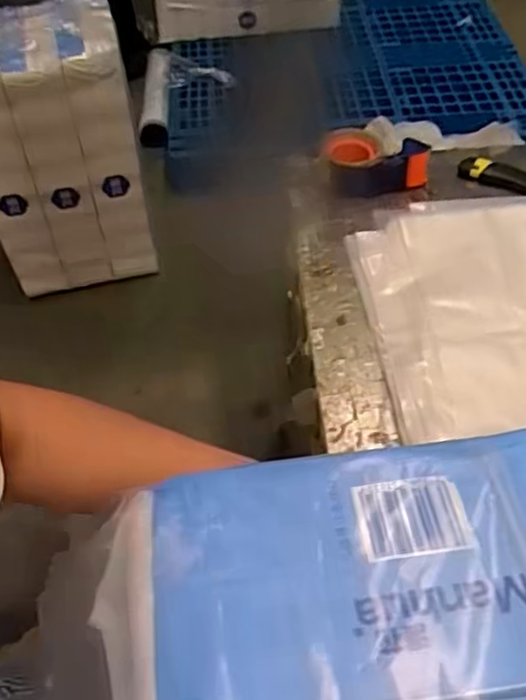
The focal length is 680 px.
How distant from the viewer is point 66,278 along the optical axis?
1913mm

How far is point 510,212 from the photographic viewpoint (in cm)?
94.5

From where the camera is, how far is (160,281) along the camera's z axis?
204.9cm

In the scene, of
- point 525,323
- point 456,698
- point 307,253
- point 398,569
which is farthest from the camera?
point 307,253

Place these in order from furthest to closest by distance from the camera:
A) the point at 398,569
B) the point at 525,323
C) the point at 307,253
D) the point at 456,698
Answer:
the point at 307,253, the point at 525,323, the point at 398,569, the point at 456,698

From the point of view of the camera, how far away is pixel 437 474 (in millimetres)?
377

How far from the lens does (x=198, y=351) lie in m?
2.073

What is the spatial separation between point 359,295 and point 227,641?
0.602 m

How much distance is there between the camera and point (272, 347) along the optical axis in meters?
1.935

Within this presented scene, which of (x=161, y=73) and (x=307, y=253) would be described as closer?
(x=307, y=253)

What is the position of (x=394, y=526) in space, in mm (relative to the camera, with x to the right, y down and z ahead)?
(68, 91, 356)

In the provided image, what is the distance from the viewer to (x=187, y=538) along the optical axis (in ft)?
1.193

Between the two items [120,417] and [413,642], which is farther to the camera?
[120,417]

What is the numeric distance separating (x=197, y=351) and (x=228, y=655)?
176.3 cm

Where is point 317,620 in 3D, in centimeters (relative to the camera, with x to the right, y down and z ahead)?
(2.6, 12.9, 33.1)

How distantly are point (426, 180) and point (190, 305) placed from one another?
1.105m

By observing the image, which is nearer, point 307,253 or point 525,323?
point 525,323

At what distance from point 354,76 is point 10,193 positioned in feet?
4.788

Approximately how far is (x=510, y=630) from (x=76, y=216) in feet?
5.232

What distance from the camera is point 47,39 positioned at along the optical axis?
58.51 inches

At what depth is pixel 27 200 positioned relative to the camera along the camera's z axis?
1666 millimetres

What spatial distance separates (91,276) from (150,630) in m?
1.672

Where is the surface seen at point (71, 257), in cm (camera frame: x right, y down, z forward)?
(-51.9, -25.2, 182.1)
